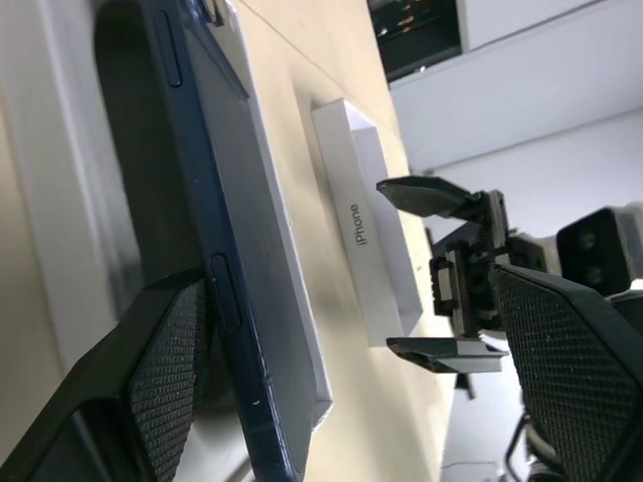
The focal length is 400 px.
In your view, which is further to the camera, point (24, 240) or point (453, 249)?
point (453, 249)

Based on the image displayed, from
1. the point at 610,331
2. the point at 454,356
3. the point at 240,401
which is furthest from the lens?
the point at 454,356

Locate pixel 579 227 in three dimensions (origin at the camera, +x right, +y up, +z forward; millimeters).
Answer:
(125, 7, 194)

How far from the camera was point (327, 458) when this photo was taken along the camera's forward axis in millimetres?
199

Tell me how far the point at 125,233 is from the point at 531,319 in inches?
3.98

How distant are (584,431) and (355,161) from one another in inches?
9.71

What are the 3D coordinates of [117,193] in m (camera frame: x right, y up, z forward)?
(-0.055, 0.013, 0.107)

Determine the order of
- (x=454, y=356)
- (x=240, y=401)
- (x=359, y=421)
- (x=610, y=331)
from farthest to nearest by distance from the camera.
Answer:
(x=359, y=421) > (x=454, y=356) > (x=240, y=401) > (x=610, y=331)

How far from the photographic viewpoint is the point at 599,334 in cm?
6.3

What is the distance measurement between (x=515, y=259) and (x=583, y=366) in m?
0.157

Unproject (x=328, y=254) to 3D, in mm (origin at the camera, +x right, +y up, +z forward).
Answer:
(4, -8, 269)

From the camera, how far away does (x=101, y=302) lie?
0.099 m

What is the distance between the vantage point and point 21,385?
85mm

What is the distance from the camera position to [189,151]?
0.085 metres

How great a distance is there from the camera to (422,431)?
368mm

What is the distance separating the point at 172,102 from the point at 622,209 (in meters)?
0.193

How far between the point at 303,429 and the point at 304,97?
0.253m

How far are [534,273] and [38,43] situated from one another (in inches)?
5.27

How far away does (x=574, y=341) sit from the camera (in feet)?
0.225

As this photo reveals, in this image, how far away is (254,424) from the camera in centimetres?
8.4

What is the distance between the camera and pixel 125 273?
0.104 metres

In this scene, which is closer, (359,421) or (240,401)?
(240,401)
